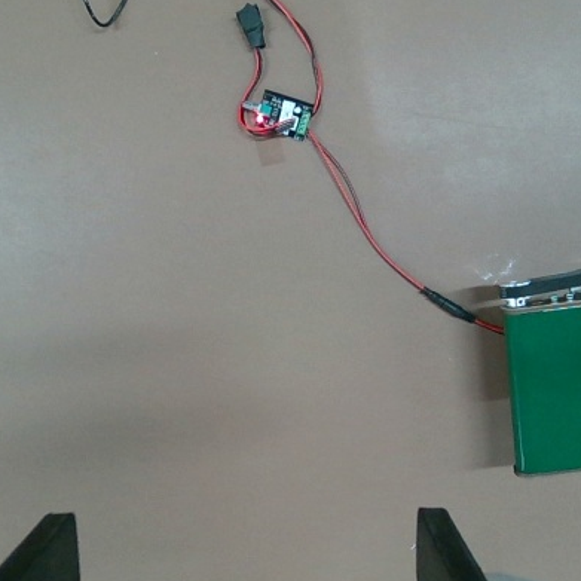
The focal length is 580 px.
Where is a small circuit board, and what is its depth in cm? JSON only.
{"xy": [280, 107], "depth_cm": 53.8}
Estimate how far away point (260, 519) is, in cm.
61.0
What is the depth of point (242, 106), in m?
0.543
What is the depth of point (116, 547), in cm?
62.1
